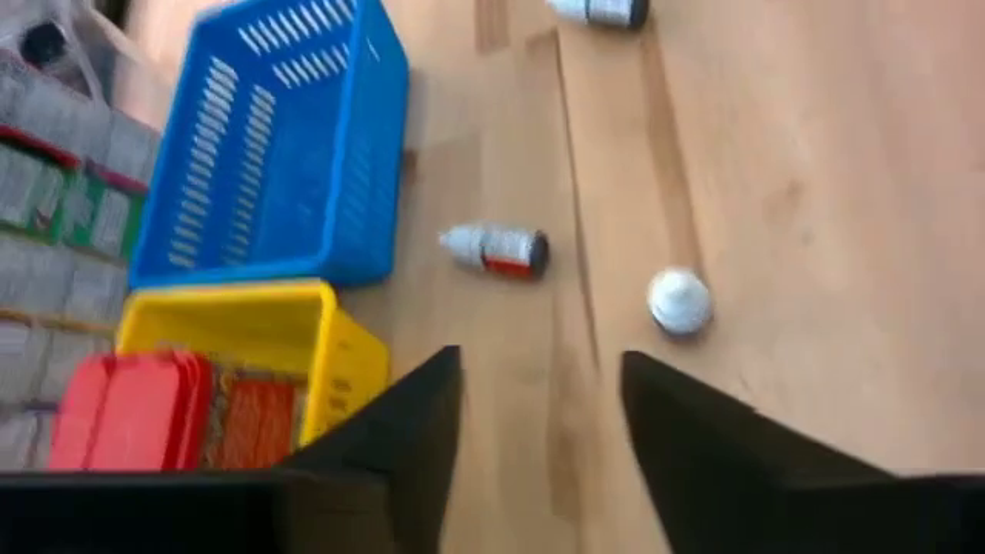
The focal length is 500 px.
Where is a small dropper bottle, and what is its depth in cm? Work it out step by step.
Location: (496, 251)
Endpoints: (490, 272), (497, 225)
Size in the image = √((497 − 490)² + (272 − 225)²) = 48 px
True size ≈ 1.9 cm
Distance from the camera = focal length × true size ÷ size in the image = 500 × 1.9 ÷ 48 = 19.8 cm
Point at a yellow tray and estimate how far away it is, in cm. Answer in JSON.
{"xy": [342, 353], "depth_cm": 18.5}
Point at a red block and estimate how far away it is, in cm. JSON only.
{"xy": [133, 411], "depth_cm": 15.5}
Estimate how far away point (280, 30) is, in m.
0.256
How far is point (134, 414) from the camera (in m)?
0.154
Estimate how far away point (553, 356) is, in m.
0.195
